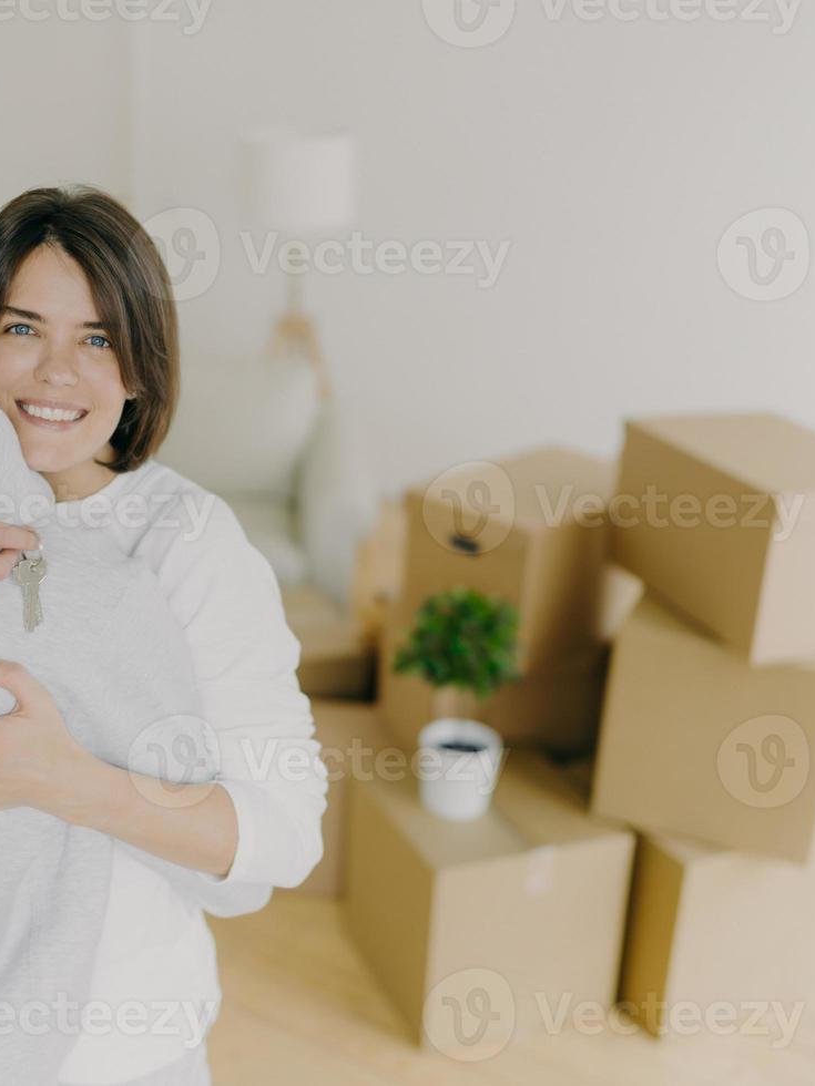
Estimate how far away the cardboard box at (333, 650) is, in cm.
258.8
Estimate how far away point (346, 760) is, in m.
2.33
